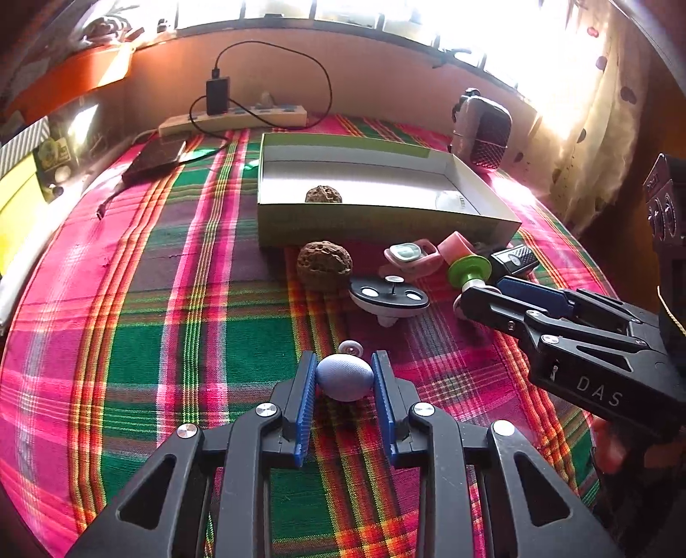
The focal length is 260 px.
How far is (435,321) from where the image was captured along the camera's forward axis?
0.16 meters

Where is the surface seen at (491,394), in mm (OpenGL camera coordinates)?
(88, -61, -131)

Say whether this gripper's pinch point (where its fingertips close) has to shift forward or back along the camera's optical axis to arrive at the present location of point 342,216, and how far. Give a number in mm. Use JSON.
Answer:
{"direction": "forward", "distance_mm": 37}

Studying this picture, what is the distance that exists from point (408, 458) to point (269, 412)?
0.04 metres

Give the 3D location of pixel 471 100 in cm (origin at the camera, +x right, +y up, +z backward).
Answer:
(19.6, 29.1, -28.9)

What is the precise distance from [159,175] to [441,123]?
61.1cm

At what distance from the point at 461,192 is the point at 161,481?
0.36 metres

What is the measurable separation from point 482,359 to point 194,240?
21.4 cm

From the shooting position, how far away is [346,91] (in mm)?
438

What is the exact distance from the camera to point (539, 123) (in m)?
0.51

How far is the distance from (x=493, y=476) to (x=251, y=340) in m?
0.12

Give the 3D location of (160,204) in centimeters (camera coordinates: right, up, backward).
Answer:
(-16.9, 8.1, -19.3)

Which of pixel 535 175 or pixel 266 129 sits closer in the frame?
pixel 266 129

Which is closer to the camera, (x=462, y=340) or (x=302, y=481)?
(x=302, y=481)

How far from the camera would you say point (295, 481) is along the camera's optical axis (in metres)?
0.09

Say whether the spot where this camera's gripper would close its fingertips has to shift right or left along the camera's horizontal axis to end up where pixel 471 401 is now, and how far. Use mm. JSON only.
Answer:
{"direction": "right", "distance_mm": 72}

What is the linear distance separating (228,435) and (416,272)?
0.466 feet

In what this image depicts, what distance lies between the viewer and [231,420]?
103 millimetres

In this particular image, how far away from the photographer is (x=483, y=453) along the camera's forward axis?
0.06 metres

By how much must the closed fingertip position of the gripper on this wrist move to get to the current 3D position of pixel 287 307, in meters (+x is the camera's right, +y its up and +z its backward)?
(-0.031, 0.026, -0.018)

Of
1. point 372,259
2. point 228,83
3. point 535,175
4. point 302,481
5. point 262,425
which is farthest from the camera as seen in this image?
point 535,175

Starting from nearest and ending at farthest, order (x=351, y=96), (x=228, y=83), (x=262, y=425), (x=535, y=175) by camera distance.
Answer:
(x=262, y=425) < (x=228, y=83) < (x=351, y=96) < (x=535, y=175)

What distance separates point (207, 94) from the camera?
29.6 cm

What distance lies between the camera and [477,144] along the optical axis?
32.5 cm

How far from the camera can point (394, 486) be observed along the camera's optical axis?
94mm

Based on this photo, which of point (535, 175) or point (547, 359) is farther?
point (535, 175)

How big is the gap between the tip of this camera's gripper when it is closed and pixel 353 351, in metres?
0.007
